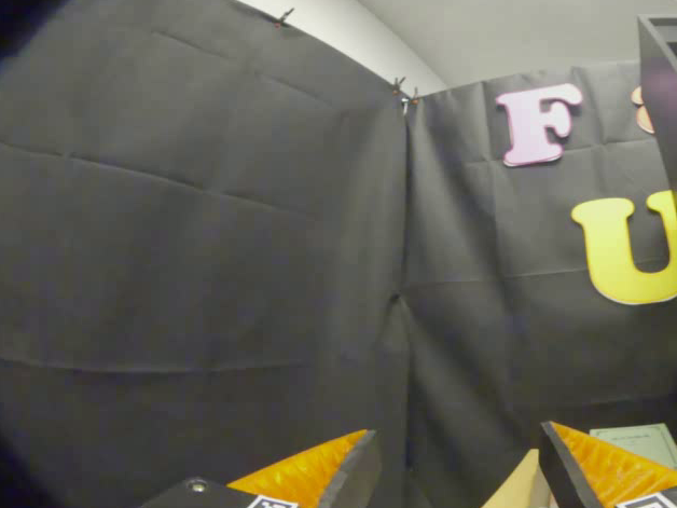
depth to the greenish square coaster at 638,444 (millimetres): 365
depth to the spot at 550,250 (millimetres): 765
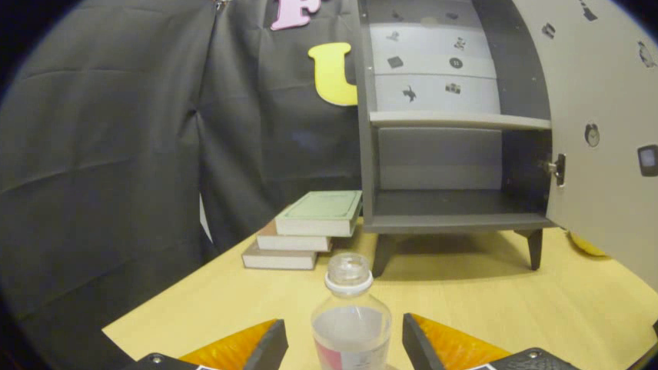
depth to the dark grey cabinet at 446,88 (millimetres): 582
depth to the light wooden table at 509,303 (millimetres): 284
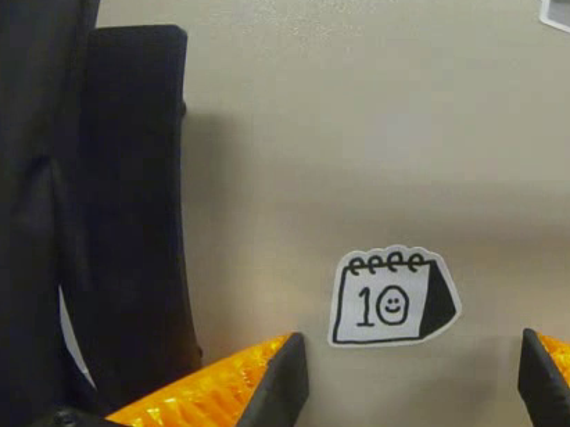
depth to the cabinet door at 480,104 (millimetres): 130
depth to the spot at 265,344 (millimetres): 148
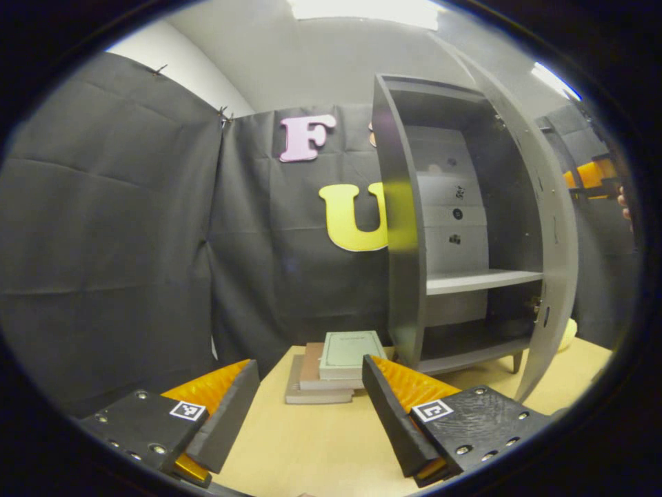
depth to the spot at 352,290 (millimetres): 869
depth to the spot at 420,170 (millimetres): 699
